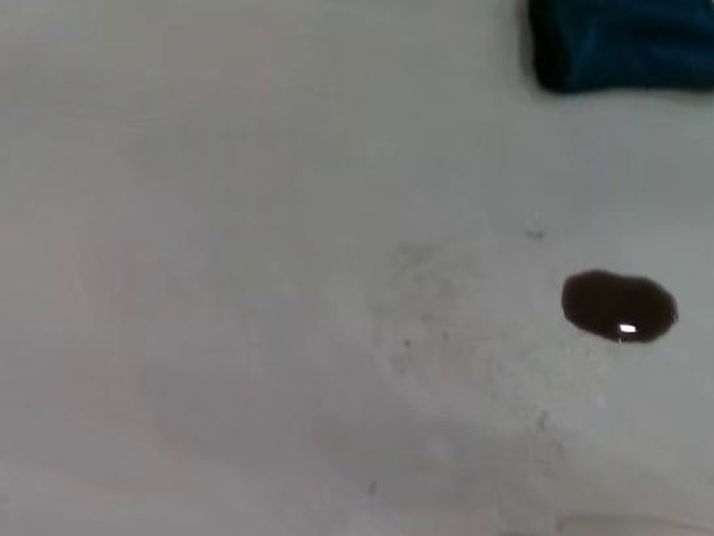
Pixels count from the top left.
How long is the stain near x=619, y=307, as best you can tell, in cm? 5.4 cm
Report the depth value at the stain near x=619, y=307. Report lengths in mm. 368 mm
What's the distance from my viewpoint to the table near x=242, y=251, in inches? 14.6 in
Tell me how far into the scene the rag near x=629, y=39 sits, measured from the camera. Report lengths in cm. 43.6 cm
